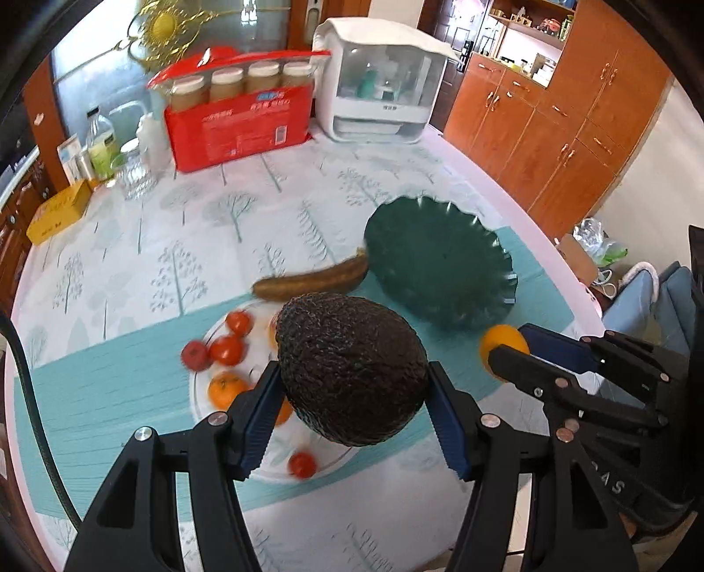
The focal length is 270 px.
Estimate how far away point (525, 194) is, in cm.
154.3
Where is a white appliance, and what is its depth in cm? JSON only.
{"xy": [377, 88], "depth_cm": 44.2}
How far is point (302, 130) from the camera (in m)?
0.48
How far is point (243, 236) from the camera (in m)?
0.36
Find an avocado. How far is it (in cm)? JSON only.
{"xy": [353, 362], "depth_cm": 8.7}
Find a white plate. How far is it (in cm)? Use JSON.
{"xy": [291, 435], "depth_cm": 23.7}
